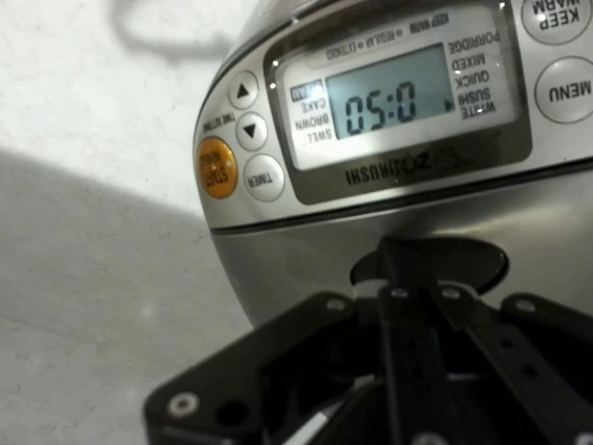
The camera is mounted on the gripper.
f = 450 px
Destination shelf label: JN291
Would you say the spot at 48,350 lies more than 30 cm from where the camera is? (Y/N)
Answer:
Y
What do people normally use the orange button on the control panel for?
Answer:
It is normally pressed to start the appliance.
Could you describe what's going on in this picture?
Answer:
A silver Zojirushi appliance with a small digital display and several round buttons sits on a pale, speckled surface, appearing upside down in the view. A black mechanical gripper reaches in from the bottom edge, close to a dark oval part on the front of the appliance.
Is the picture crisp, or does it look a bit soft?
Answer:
It looks a bit soft and grainy, though the larger lettering on the panel can still be read.
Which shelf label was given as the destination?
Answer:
JN291
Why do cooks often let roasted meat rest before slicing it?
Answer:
Resting helps the meat hold on to more of its juices when it is cut.
